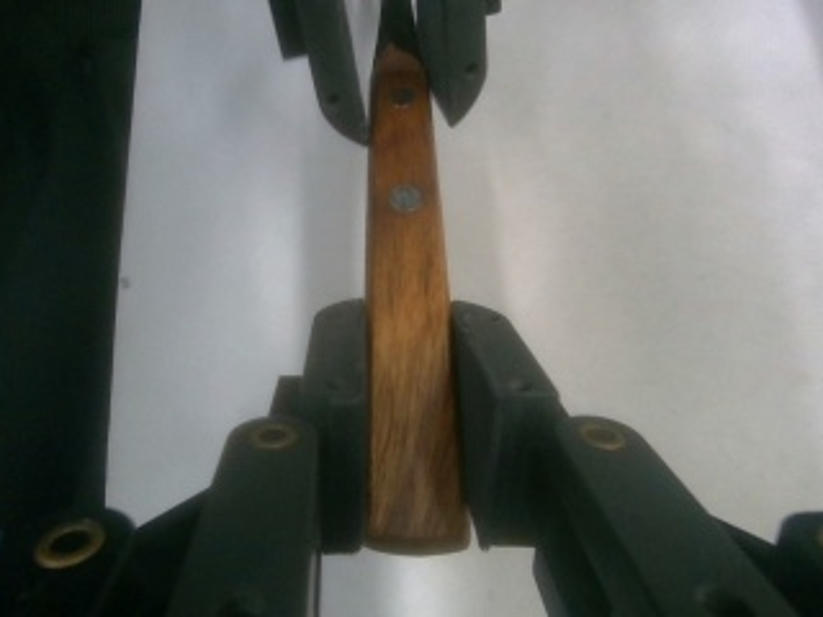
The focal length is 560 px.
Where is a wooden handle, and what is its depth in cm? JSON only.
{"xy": [420, 525], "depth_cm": 7.4}
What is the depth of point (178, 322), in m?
0.15
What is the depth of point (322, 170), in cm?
16.3
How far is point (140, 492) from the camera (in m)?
0.14
